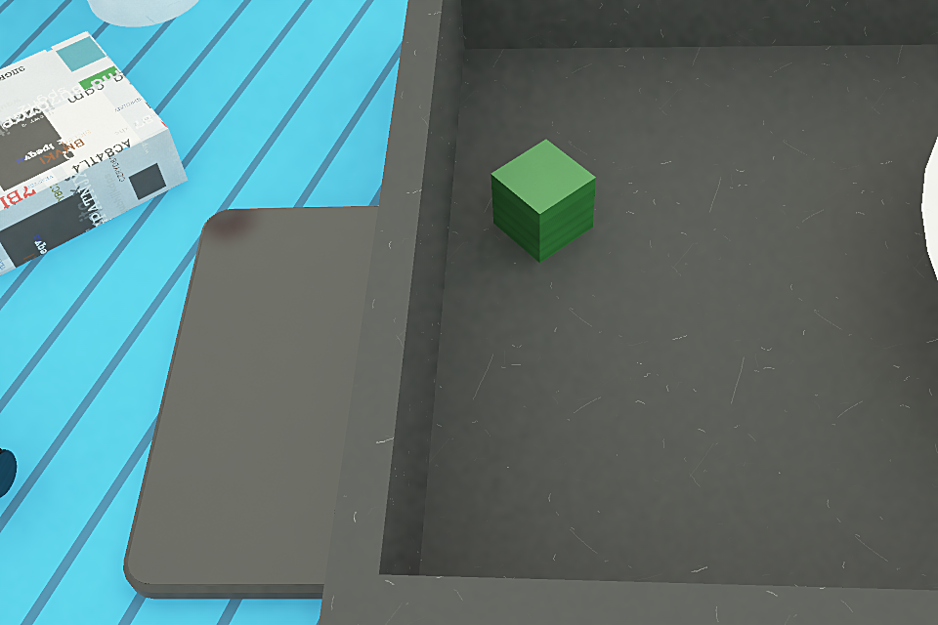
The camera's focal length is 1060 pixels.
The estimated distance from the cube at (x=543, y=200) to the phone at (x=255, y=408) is 12.2 centimeters.
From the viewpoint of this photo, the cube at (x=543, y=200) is 37.0 centimeters away.
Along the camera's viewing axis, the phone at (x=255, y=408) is 34.9 centimeters out.
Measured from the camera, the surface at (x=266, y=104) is 45.3 centimeters away.
